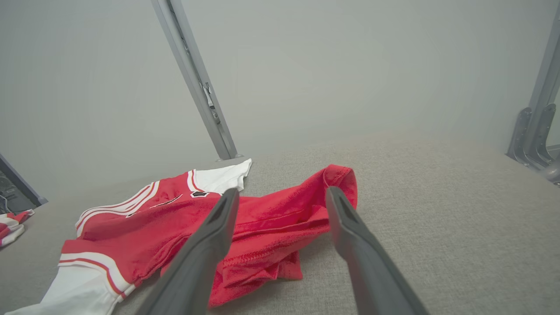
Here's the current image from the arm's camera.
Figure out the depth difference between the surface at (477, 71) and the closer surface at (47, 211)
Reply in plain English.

About 101 mm further away.

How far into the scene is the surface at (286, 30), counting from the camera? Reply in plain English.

Close to 582 mm.

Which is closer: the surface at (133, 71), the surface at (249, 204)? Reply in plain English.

The surface at (249, 204), by the look of it.

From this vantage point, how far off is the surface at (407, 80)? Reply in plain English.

Roughly 613 mm from the viewpoint.

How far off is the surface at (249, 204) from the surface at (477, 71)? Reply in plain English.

They're about 752 mm apart.

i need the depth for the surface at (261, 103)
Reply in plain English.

Close to 695 mm.

